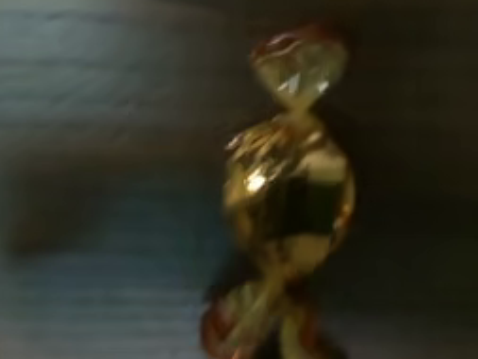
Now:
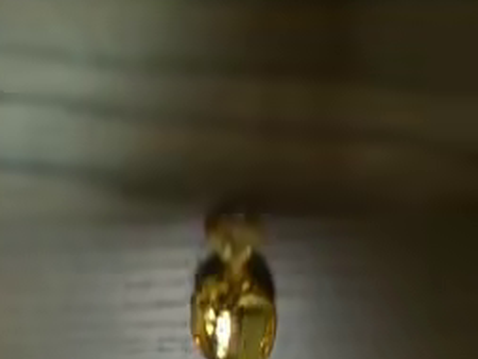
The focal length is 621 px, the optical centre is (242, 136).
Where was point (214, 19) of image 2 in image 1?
out of view
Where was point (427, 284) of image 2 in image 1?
out of view
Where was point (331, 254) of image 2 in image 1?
[447, 102]
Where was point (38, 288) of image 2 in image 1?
out of view
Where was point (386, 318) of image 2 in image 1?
out of view
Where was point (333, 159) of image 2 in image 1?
out of view
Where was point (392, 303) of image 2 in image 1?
out of view
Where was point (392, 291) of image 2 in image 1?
out of view
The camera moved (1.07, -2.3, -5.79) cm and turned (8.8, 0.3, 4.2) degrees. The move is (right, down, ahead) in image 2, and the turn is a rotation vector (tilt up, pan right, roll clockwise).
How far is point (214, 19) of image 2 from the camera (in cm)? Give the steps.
Match in image 1: out of view, so can't triangulate
Depth ≈ 15.6 cm
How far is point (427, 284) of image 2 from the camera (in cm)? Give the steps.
Match in image 1: out of view, so can't triangulate
Depth ≈ 16.3 cm
